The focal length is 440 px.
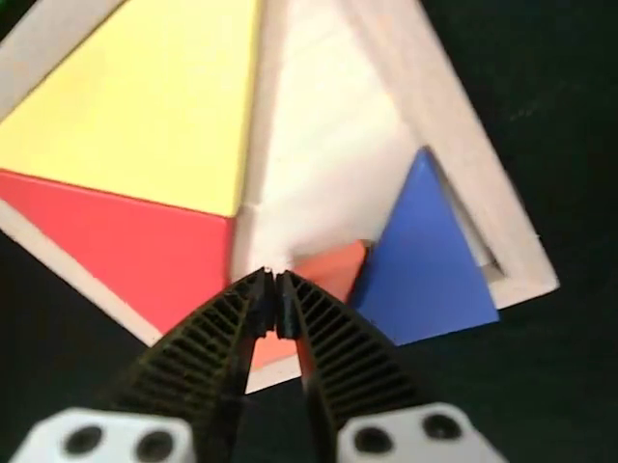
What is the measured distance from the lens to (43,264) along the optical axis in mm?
142

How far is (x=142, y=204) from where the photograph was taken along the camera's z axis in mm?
119

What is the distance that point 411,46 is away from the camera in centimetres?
9.2

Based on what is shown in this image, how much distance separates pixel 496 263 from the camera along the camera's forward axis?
0.12 meters

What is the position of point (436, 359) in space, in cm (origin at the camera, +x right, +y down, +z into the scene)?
(4.6, 4.6, 15.2)

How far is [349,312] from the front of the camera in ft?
0.35

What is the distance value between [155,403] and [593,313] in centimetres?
12.6

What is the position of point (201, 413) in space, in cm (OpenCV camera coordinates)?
(-1.9, 3.5, 8.1)

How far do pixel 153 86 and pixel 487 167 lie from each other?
80 mm

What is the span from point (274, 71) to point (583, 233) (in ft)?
0.30

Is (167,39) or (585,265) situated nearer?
(167,39)

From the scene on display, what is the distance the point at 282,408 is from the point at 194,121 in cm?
12.5

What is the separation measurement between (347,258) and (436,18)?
0.06 metres

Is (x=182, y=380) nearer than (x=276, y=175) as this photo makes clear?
Yes

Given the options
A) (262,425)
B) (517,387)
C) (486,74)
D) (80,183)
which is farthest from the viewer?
(262,425)

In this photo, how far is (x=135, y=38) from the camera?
0.304 feet

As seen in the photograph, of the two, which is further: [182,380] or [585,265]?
[585,265]

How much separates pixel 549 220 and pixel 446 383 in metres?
0.07

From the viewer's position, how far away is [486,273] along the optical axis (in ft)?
0.40

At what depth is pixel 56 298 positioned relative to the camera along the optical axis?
151 millimetres

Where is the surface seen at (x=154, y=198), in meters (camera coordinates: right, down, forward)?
(-0.040, -0.007, 0.117)

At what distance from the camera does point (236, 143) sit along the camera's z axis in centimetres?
10.5

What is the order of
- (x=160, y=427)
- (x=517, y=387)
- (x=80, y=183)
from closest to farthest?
(x=160, y=427)
(x=80, y=183)
(x=517, y=387)
